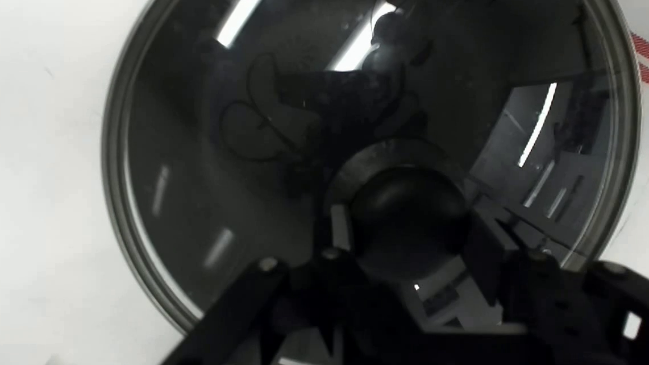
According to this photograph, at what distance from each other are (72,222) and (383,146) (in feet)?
0.862

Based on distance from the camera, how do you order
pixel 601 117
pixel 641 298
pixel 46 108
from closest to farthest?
1. pixel 641 298
2. pixel 601 117
3. pixel 46 108

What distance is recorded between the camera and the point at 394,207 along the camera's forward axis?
15.3cm

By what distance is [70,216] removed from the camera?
0.316 metres

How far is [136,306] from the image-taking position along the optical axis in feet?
1.113

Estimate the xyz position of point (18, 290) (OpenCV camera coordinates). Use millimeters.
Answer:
(-239, 84, 328)

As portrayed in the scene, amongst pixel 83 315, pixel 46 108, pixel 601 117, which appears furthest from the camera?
pixel 83 315

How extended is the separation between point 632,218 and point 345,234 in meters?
0.336

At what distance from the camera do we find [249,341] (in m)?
0.092

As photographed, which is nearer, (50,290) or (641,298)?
(641,298)

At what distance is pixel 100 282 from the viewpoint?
13.05 inches

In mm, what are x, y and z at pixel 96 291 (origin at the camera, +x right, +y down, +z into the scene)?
(-182, 87, 333)

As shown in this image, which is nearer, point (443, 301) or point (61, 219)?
point (443, 301)

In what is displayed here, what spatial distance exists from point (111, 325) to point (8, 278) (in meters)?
0.084

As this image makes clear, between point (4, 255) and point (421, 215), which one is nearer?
point (421, 215)

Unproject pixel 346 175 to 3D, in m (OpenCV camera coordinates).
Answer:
(0.009, -0.003, 0.170)

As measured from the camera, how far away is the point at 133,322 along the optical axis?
13.51 inches

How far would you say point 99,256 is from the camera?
1.069 ft

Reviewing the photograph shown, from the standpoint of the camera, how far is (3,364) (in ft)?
1.129

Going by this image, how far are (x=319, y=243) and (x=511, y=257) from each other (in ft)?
0.200

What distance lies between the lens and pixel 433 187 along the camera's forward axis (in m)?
0.154

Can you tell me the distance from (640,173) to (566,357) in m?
0.343
